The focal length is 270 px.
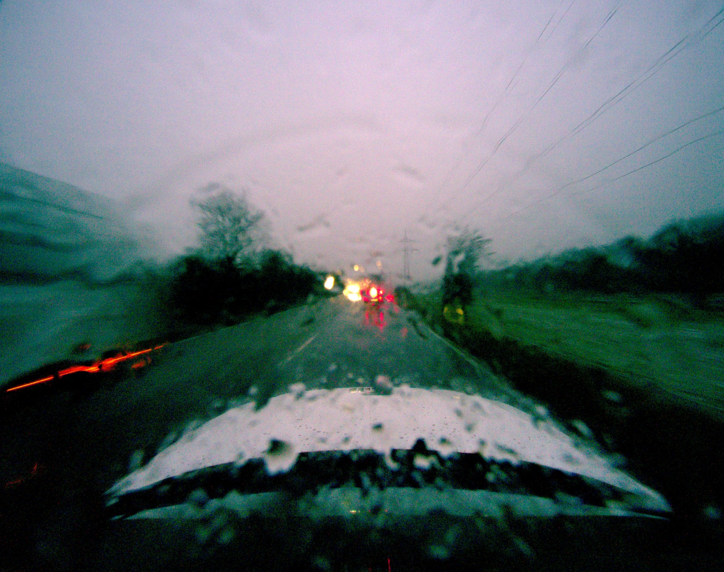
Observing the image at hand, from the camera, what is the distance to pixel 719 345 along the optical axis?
18.5 meters

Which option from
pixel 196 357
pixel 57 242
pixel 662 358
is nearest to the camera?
pixel 57 242

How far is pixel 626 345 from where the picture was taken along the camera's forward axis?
19.5 meters

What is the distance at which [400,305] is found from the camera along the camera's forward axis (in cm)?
2050

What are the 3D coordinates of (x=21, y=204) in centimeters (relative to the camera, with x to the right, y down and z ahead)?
(-315, -72, 247)

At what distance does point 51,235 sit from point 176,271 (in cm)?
172

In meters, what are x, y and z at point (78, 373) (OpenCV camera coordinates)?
(-3.00, 0.91, 2.82)

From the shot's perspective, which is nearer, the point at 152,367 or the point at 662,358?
the point at 152,367

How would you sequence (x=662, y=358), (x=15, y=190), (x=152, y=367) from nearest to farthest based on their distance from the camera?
(x=15, y=190), (x=152, y=367), (x=662, y=358)

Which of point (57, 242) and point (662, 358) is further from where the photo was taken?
point (662, 358)

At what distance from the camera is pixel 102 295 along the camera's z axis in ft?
10.3

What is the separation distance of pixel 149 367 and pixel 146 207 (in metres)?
2.22

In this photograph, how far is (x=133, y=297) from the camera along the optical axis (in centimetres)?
356

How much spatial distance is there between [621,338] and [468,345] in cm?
2377

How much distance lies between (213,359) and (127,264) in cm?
297

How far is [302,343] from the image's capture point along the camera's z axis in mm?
7209

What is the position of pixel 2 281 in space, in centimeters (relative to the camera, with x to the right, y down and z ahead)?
(-307, -2, 228)

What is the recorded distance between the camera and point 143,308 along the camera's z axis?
368cm

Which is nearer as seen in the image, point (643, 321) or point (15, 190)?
point (15, 190)

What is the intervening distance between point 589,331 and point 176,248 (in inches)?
1269

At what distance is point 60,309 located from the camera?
2688 millimetres

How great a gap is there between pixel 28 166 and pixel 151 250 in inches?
61.0

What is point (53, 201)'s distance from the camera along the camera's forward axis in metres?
2.73
